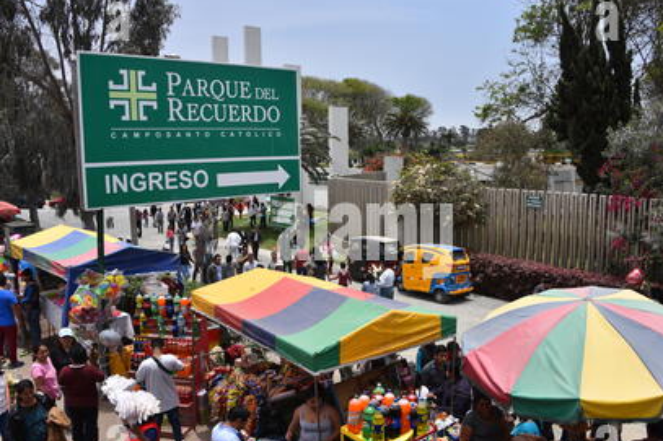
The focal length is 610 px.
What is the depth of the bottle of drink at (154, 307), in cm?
907.8
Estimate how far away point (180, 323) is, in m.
9.039
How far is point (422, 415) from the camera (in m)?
6.219
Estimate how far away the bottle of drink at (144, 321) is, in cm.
911.7
